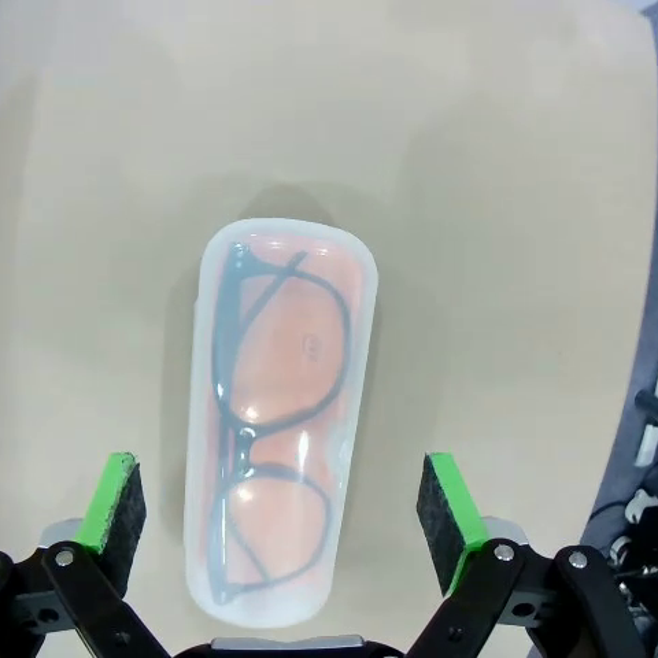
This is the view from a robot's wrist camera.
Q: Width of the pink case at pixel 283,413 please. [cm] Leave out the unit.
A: 6.9
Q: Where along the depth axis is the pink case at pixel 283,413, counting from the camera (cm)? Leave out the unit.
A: 19.8
